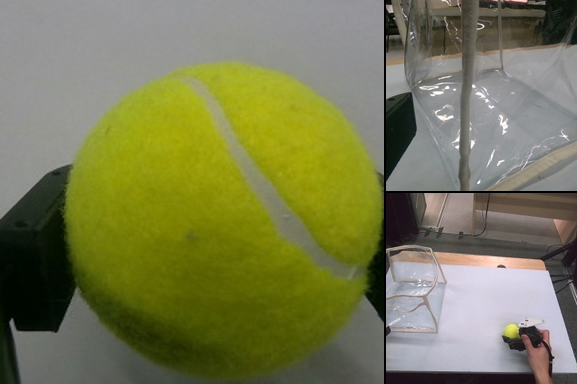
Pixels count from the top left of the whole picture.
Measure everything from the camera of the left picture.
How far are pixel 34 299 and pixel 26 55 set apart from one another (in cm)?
13.2

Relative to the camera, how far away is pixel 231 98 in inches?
2.57

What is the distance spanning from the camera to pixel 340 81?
0.481 ft

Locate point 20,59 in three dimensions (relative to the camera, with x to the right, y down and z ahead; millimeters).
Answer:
(-81, -63, 162)

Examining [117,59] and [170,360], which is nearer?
[170,360]

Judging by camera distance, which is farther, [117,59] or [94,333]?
[117,59]

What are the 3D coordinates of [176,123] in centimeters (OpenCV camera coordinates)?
(-0.3, -1.2, 6.4)

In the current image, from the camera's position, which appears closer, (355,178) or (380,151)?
(355,178)

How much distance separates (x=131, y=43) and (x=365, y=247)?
13.7 centimetres

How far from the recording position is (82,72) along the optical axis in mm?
157

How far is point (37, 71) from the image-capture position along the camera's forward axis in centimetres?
15.9

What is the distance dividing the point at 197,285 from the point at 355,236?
1.22 inches

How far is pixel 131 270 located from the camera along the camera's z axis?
0.063 metres

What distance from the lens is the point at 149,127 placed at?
0.065 metres

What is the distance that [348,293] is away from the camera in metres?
0.068

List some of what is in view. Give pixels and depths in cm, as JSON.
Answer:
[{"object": "tennis ball", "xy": [221, 216], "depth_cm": 5.8}]

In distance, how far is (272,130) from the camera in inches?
2.46

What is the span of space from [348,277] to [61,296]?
2.45 inches
